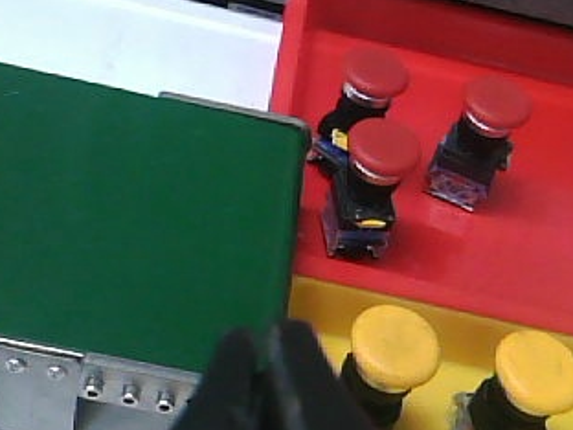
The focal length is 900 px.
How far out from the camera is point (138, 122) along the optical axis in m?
0.43

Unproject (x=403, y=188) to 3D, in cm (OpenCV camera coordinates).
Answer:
(7.0, -1.6, 54.1)

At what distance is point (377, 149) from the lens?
1.466 feet

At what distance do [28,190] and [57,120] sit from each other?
4.5cm

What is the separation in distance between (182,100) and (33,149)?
0.262ft

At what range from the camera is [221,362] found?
0.10 meters

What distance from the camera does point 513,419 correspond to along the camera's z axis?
1.309ft

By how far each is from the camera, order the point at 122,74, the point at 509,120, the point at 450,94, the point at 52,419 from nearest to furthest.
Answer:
the point at 52,419, the point at 509,120, the point at 122,74, the point at 450,94

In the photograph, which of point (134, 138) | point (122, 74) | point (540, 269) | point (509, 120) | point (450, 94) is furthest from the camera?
point (450, 94)

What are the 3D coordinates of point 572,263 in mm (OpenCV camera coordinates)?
(164, 27, 529)

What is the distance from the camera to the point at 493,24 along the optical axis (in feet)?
1.98

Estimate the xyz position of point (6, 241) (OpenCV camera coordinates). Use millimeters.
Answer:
(-116, 11, 375)

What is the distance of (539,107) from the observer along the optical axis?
617 millimetres

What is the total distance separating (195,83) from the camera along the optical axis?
1.852 ft

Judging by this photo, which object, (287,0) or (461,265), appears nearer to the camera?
(461,265)

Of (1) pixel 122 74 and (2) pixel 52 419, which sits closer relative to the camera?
(2) pixel 52 419

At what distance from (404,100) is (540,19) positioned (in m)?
0.11

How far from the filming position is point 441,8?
1.965 ft

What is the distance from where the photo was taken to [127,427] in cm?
41.3

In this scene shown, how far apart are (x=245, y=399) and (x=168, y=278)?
0.29 metres

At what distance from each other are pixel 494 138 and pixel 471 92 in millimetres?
28

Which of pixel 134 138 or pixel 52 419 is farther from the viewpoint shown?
pixel 134 138

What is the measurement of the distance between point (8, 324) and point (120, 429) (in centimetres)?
8.6
